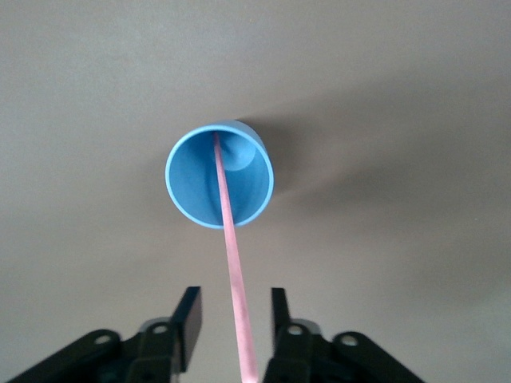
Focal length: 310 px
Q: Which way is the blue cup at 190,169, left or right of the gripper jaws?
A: left
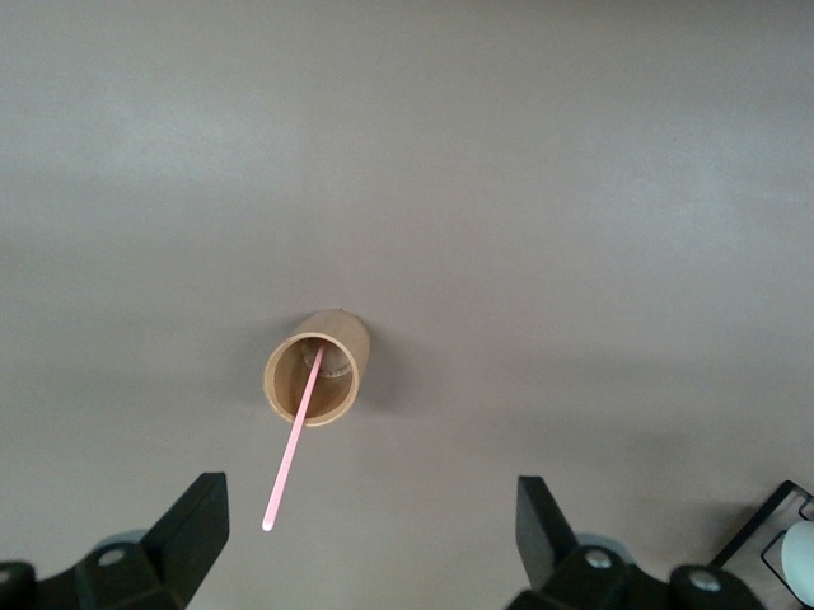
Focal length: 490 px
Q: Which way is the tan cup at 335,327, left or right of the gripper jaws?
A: left
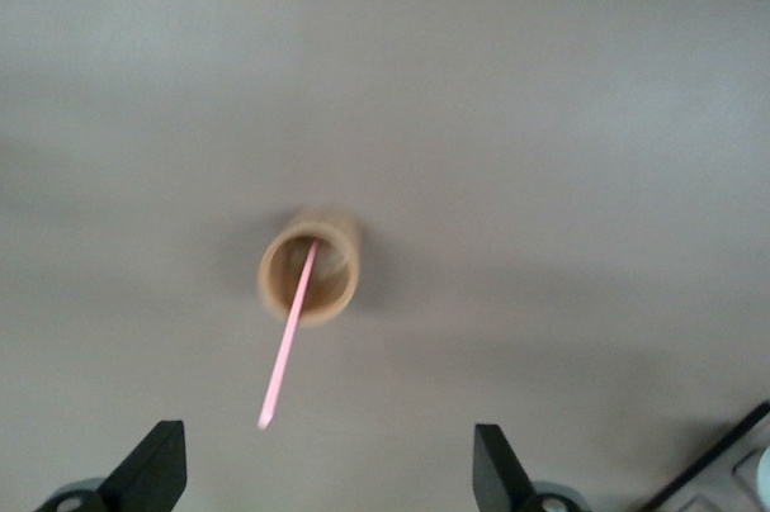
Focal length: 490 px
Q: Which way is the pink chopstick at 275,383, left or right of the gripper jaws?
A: left
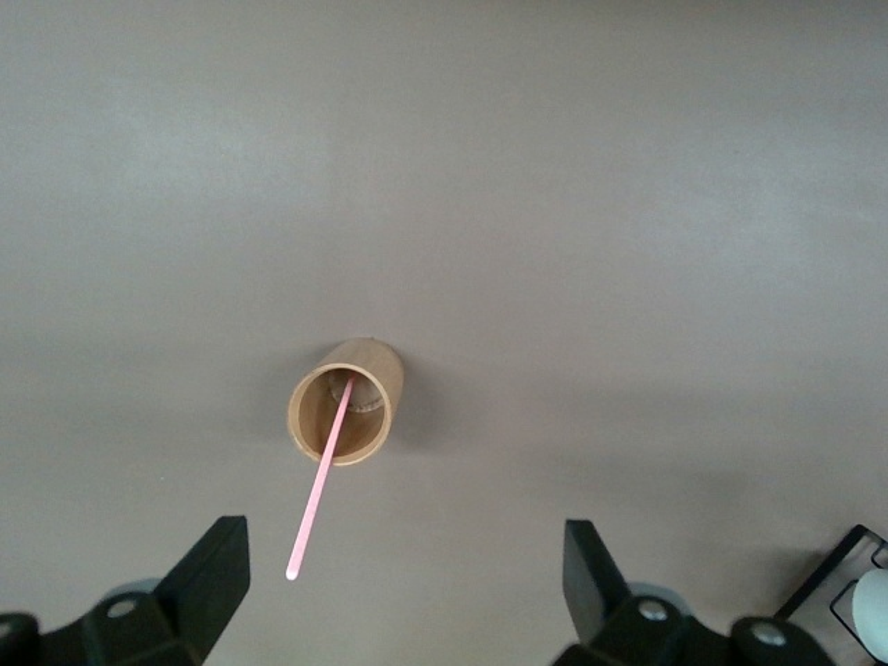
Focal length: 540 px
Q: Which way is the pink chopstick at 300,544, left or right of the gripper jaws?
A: left
